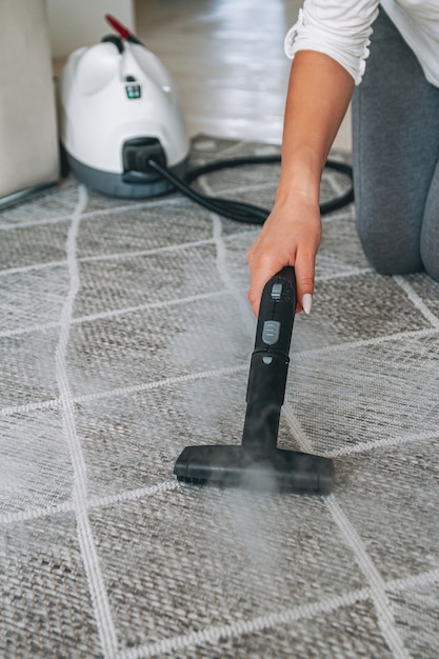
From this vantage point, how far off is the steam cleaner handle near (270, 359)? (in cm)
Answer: ~164.3cm.
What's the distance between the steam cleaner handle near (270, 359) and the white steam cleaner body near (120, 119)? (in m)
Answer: ~1.151m.
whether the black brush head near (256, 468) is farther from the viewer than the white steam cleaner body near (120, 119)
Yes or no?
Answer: No.
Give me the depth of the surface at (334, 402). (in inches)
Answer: ~75.8in.
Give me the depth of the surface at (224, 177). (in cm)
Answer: ~287.2cm.
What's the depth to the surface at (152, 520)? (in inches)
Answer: ~66.4in.
